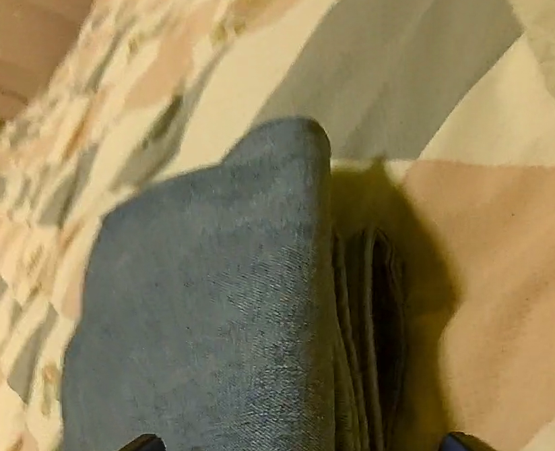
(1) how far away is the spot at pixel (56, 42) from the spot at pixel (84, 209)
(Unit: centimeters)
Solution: 180.6 cm.
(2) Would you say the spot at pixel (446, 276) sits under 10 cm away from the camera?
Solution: No.
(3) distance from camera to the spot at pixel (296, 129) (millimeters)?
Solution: 168 mm.
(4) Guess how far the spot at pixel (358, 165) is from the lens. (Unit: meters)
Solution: 0.218 m.
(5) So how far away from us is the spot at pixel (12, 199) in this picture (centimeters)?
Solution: 111.6 cm.
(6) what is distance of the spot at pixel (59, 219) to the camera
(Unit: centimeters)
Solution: 66.0 cm.
